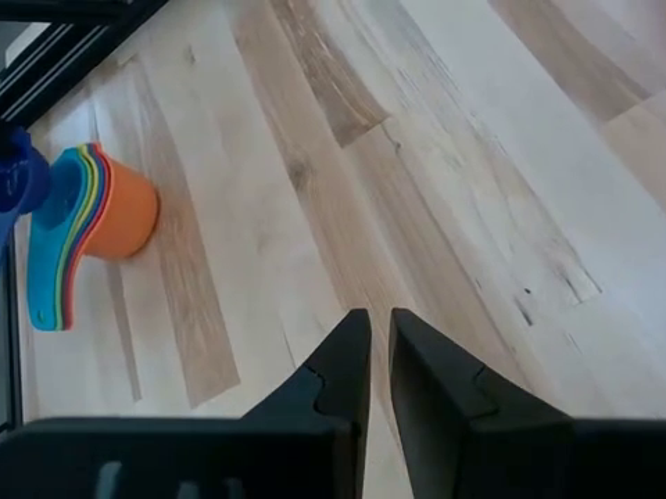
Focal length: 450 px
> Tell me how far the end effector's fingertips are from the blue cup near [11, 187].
about 12.4in
